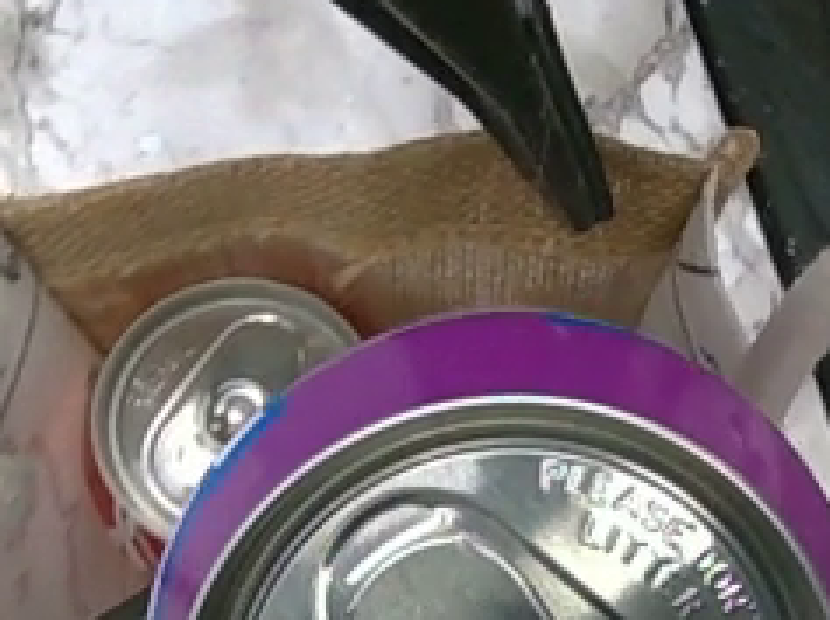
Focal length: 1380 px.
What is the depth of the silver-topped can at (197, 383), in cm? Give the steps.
Actual size ≈ 5.2 cm
Edges: (96, 493), (286, 287)
Apparent size = √((286 - 96)² + (493 - 287)²) = 280 px
Distance from the camera = focal length · actual size / apparent size = 1380 · 5.2 / 280 = 25.6 cm
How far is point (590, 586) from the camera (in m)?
0.110
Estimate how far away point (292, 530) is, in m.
0.108
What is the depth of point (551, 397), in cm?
10.9
